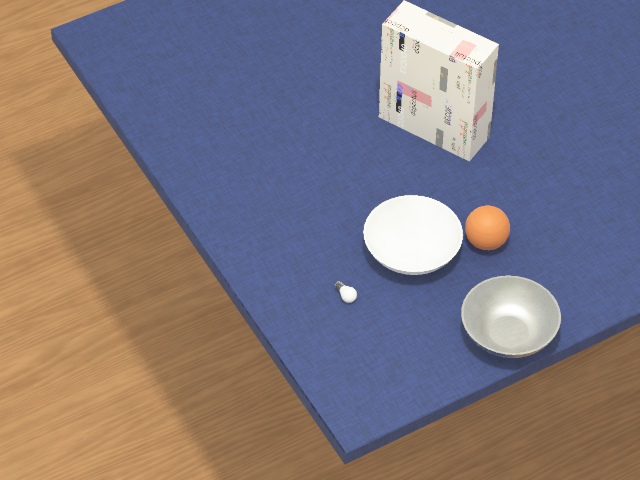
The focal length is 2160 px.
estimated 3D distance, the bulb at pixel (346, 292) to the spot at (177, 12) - 0.66 m.
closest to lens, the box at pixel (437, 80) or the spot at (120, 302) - The box at pixel (437, 80).
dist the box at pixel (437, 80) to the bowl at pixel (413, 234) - 0.24 m.
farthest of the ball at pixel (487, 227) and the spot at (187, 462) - The spot at (187, 462).
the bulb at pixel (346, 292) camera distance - 3.15 m.
